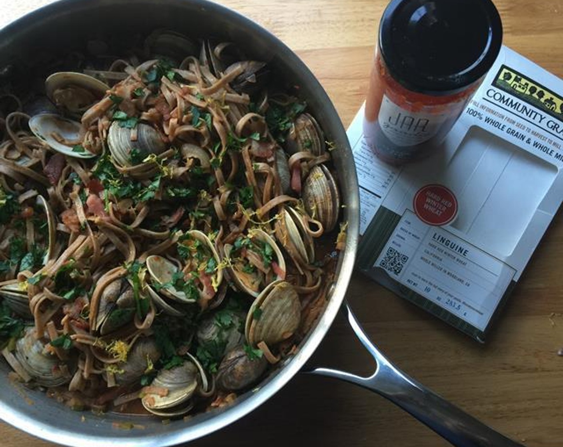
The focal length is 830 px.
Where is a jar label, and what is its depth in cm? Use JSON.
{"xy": [408, 123], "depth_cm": 60.4}
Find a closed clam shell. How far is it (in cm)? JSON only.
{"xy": [322, 196], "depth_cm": 60.3}
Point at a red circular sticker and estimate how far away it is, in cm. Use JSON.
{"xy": [435, 204], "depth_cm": 68.2}
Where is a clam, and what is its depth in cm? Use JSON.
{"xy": [254, 261], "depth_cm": 59.8}
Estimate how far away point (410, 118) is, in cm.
59.7
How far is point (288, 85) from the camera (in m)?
0.629
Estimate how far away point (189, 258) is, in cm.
60.7
